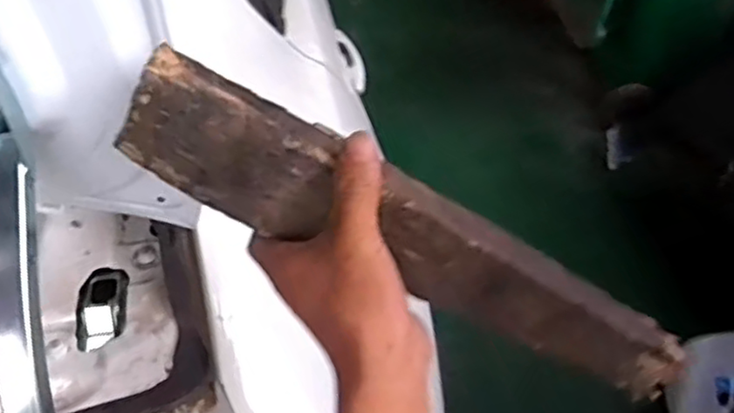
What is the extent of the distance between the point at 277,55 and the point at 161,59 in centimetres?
45.8

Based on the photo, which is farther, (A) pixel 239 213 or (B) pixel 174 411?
(B) pixel 174 411

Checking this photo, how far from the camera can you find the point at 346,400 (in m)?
0.339

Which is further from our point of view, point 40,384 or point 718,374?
point 718,374

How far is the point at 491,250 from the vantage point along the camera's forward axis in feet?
1.291

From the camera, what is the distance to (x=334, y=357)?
0.356 meters

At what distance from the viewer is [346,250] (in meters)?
0.346

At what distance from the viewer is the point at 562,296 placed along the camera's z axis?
0.406m

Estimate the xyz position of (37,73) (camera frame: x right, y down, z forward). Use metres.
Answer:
(-0.185, -0.074, 0.368)

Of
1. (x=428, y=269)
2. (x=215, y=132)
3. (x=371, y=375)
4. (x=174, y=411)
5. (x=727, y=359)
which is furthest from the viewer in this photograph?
(x=727, y=359)

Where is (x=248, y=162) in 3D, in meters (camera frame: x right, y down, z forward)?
(-0.068, -0.025, 0.381)

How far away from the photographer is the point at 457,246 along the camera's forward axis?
1.293 ft

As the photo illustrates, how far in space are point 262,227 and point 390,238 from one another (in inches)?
3.03

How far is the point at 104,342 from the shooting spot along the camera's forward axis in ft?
1.697

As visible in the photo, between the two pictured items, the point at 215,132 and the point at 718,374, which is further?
the point at 718,374

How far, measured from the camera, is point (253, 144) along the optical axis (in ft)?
1.224

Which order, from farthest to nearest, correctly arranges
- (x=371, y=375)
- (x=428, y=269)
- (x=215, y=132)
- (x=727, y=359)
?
1. (x=727, y=359)
2. (x=428, y=269)
3. (x=215, y=132)
4. (x=371, y=375)

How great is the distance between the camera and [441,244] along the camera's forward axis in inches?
15.58

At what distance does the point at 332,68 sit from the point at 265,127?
0.719 m

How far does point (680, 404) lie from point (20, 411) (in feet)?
5.171

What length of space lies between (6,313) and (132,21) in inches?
6.78

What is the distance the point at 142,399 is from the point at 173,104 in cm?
25.1

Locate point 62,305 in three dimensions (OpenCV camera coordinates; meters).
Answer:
(-0.252, 0.081, 0.538)
